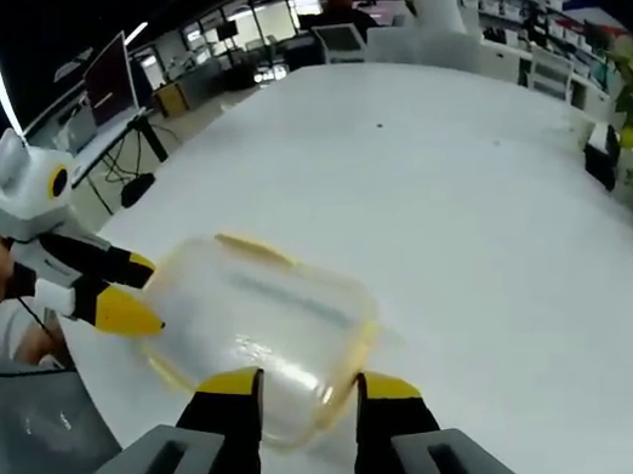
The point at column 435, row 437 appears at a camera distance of 0.05 m.
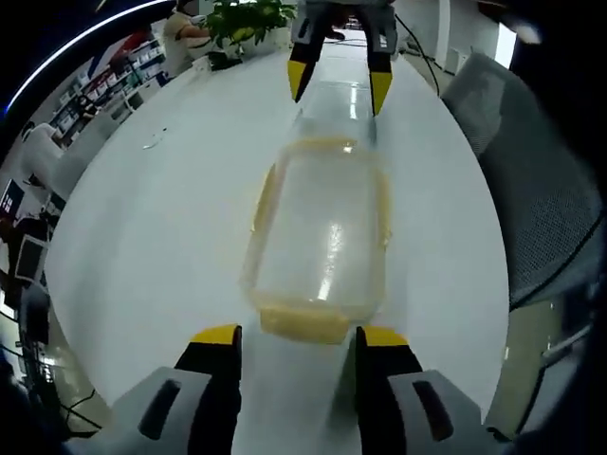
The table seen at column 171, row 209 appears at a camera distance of 0.21 m.
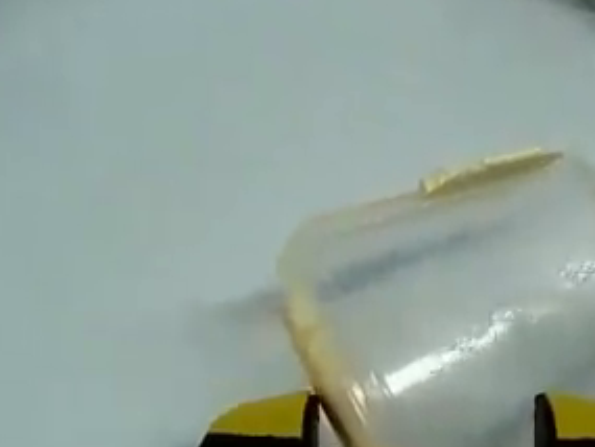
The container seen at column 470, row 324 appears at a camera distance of 0.14 m.
